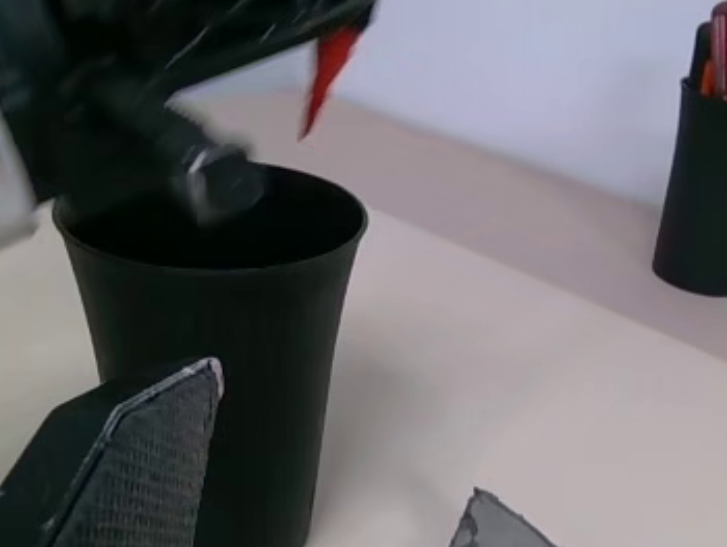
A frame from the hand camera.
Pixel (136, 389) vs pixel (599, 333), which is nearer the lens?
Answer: pixel (136, 389)
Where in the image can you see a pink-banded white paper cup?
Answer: I can't see the pink-banded white paper cup here.
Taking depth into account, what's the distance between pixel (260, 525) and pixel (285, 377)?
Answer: 2.1 inches
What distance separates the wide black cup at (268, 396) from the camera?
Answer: 8.3 inches
